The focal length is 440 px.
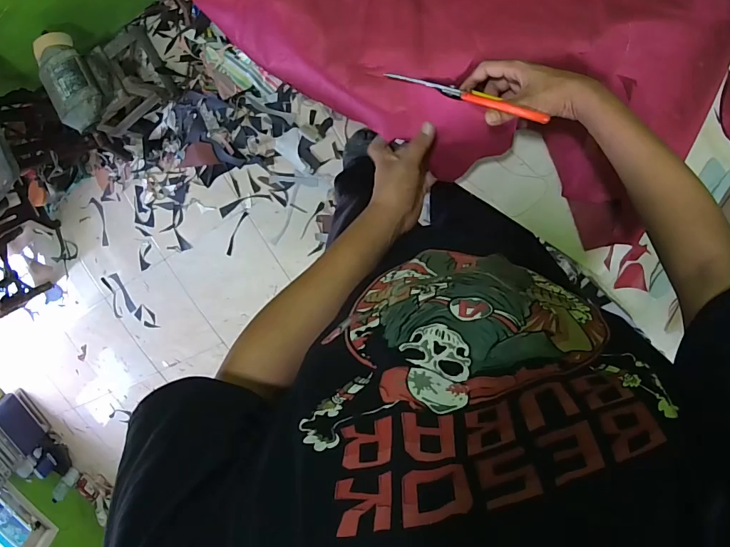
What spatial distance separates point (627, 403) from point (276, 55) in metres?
0.583

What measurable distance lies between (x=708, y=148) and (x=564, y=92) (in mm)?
400

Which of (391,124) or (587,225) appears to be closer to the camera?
(391,124)

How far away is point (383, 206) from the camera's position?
49.4cm

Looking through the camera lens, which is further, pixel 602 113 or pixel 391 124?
pixel 391 124

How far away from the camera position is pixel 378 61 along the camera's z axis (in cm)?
52.0

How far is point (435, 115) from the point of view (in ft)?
1.731

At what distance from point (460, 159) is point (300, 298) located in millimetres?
278

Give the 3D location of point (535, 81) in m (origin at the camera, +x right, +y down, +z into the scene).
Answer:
(0.191, -0.210, 0.430)

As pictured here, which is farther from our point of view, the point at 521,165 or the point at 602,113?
the point at 521,165

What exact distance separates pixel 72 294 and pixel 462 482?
6.394ft

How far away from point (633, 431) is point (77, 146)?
1.542 metres

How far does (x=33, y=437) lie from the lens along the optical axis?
74.88 inches

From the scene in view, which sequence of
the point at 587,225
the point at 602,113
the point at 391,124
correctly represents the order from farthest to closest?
the point at 587,225 → the point at 391,124 → the point at 602,113

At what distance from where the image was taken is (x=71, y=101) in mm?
799

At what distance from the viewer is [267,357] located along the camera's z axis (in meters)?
0.415

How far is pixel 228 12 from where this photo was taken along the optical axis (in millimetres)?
531

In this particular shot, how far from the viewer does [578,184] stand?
601 mm

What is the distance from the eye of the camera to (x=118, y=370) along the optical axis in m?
1.774

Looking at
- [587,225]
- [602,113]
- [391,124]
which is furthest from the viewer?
[587,225]

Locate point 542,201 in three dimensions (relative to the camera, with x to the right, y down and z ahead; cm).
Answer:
(27.1, -10.5, 62.3)

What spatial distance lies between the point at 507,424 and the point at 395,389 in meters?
0.073

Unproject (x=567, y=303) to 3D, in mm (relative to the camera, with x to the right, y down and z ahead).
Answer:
(174, 29, 352)
